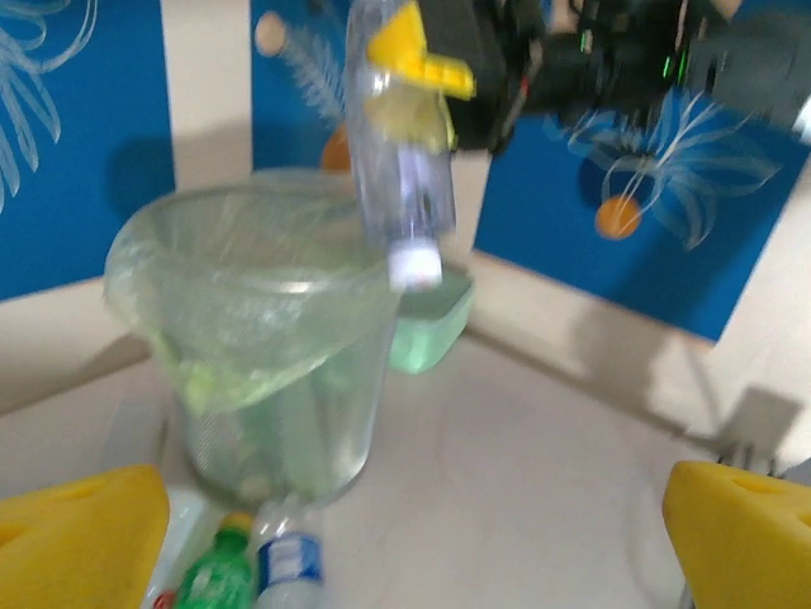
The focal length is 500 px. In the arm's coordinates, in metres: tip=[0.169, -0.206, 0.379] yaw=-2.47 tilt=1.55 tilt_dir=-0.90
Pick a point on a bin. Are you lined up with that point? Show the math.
Bin: at (254, 317)
Spot straight below the gripper: below the image
Offset right in the image ≈ -0.099 m
Offset up in the image ≈ 0.243 m
Image right, in the arm's axes = (cos(yaw), sin(yaw)) = (cos(-2.47), sin(-2.47)) = (-0.783, -0.622)
Image up, in the arm's axes = (-sin(yaw), cos(yaw)) = (0.622, -0.783)
Move = offset right × image right + offset up × image up = -0.099 × (-0.783, -0.622) + 0.243 × (0.622, -0.783) = (0.229, -0.129) m
Target = tip + move = (0.169, -0.206) + (0.229, -0.129) = (0.398, -0.335) m
Distance to move = √(0.229² + (-0.129)²) = 0.263 m
Lined up (within 0.02 m)? 0.263 ≥ 0.02, so no
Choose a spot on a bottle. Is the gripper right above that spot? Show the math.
Bottle: at (399, 165)
Spot straight below the gripper: below the image
Offset right in the image ≈ -0.008 m
Offset up in the image ≈ 0.230 m
Image right, in the arm's axes = (cos(yaw), sin(yaw)) = (cos(-2.47), sin(-2.47)) = (-0.783, -0.622)
Image up, in the arm's axes = (-sin(yaw), cos(yaw)) = (0.622, -0.783)
Move = offset right × image right + offset up × image up = -0.008 × (-0.783, -0.622) + 0.230 × (0.622, -0.783) = (0.149, -0.175) m
Target = tip + move = (0.169, -0.206) + (0.149, -0.175) = (0.318, -0.381) m
Distance to move = √(0.149² + (-0.175)²) = 0.230 m
Lined up (within 0.02 m)? 0.230 ≥ 0.02, so no
